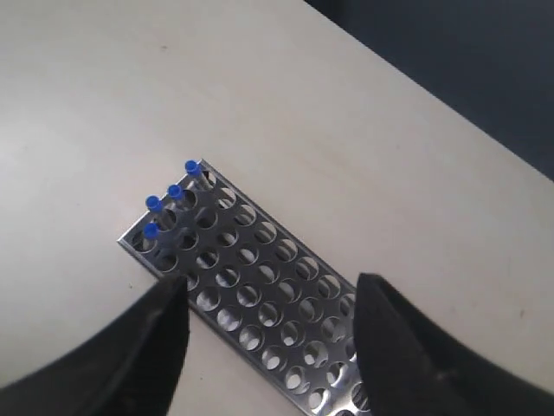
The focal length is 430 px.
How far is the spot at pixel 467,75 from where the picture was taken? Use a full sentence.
The image puts the spot at pixel 467,75 at a depth of 32.9in.
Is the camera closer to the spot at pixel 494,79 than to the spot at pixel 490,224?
no
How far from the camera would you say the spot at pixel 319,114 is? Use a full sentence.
The spot at pixel 319,114 appears at a camera distance of 21.8in.
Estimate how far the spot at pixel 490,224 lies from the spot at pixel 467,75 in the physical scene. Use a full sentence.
Between the spot at pixel 467,75 and the spot at pixel 490,224, the distance is 16.4in.
